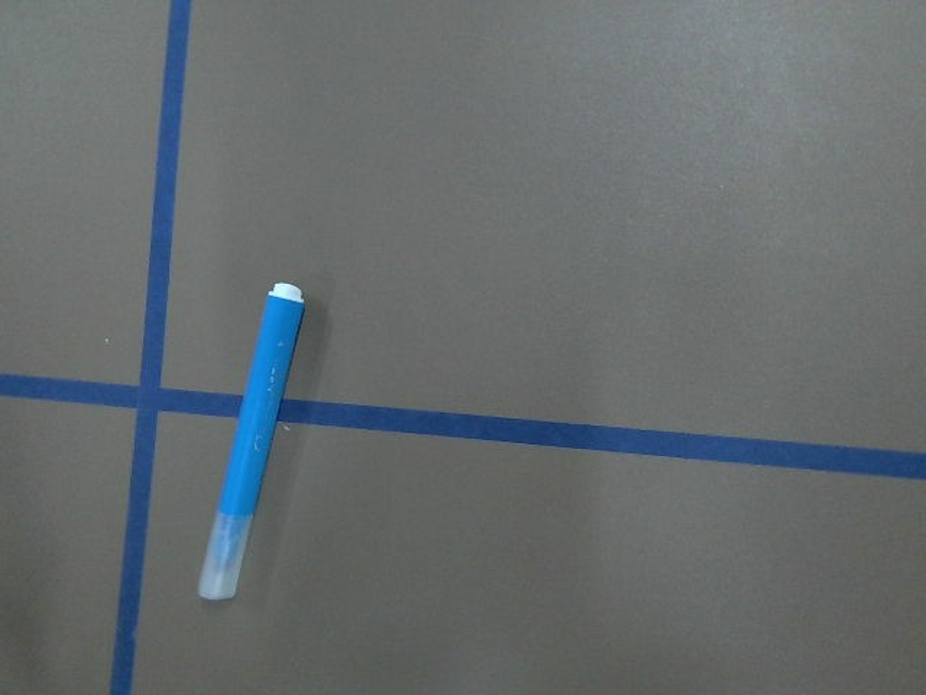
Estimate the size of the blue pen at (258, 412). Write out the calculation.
Actual size ≈ 13.4 cm
Edge pixels: (213, 598), (290, 285)
Apparent size = √((290 − 213)² + (598 − 285)²) = 322 px
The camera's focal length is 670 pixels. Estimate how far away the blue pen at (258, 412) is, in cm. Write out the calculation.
Distance = focal length × actual size / apparent size = 670 × 13.4 / 322 = 27.9 cm
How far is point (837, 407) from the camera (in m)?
0.26
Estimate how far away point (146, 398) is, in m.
0.30
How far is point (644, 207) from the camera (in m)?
0.27
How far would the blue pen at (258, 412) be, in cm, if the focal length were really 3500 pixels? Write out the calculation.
Distance = focal length × actual size / apparent size = 3500 × 13.4 / 322 = 145.7 cm
